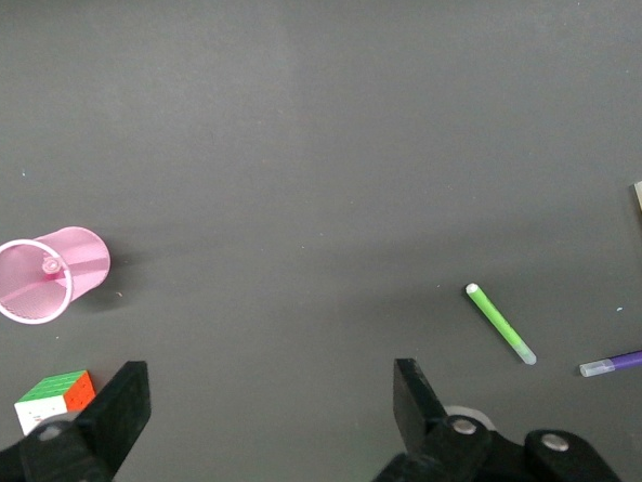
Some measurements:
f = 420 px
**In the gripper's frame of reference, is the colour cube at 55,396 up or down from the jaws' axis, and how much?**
16.2 centimeters down

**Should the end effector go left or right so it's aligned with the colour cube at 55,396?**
Left

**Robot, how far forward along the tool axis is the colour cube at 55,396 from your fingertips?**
~30.6 centimeters

